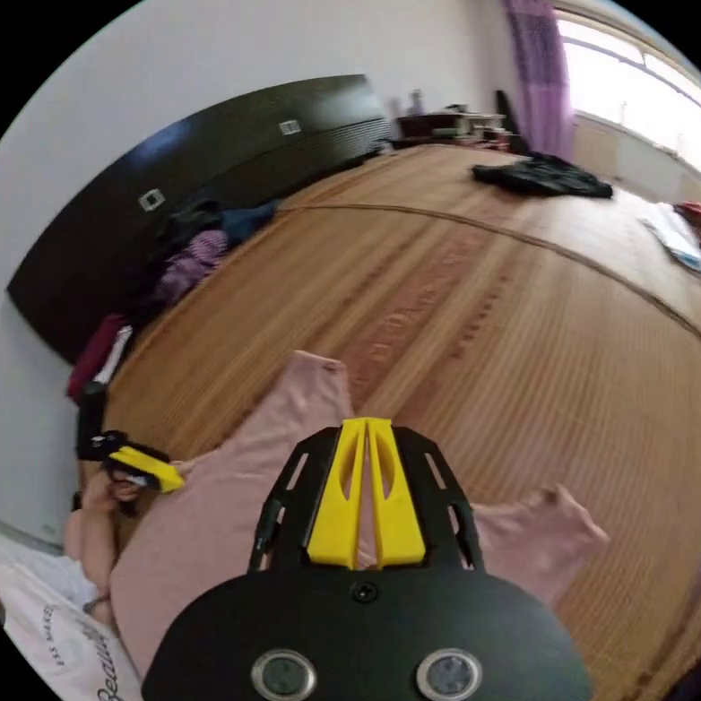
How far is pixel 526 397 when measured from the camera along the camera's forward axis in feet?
0.827

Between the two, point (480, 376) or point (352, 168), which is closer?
point (480, 376)

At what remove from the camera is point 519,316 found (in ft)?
1.064

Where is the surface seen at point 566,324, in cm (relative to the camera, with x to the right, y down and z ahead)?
(31.6, -5.2, 29.2)

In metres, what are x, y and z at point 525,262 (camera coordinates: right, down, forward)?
(0.320, -0.178, 0.394)

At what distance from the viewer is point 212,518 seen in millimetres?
263

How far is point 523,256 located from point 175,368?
30.06 inches

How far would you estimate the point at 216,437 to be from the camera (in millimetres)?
350

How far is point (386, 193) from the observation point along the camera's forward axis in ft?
2.498

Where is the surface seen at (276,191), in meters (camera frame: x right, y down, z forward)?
(-0.411, -0.889, 1.246)

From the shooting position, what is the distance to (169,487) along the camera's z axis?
0.302 metres

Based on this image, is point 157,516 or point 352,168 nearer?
point 157,516

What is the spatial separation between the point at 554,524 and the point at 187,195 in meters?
1.579

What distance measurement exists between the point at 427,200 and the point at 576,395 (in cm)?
64.7

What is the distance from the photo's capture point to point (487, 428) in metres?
0.247

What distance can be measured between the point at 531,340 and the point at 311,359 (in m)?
0.321

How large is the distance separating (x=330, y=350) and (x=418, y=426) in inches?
7.06

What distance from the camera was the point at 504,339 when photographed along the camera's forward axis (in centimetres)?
30.9

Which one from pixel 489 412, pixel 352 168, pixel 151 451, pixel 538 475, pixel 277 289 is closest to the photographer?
pixel 538 475

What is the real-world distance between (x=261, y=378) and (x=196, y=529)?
25.1cm

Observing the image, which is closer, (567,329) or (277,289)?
(567,329)

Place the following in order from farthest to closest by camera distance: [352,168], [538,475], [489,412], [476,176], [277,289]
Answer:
[352,168] → [476,176] → [277,289] → [489,412] → [538,475]

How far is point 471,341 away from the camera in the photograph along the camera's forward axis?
32.2 cm
